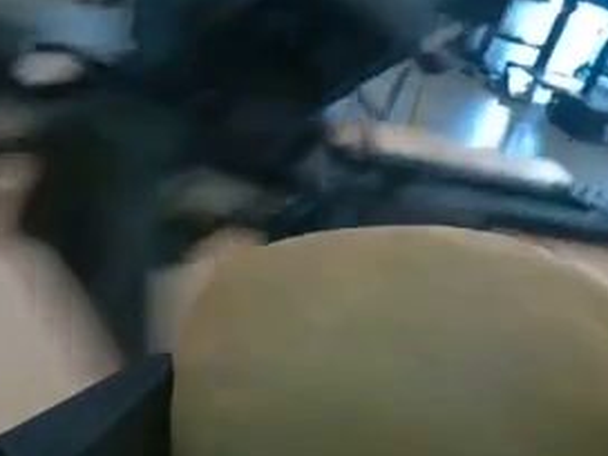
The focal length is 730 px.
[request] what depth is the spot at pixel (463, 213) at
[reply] Approximately 0.563 metres.
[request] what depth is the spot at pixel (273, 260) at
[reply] Approximately 0.094 metres.
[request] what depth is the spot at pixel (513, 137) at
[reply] Approximately 3.660 metres.
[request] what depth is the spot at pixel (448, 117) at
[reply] Approximately 3.554 metres.
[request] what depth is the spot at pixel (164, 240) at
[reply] Approximately 0.190 metres.
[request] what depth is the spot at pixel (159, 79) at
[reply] Approximately 0.194 metres.
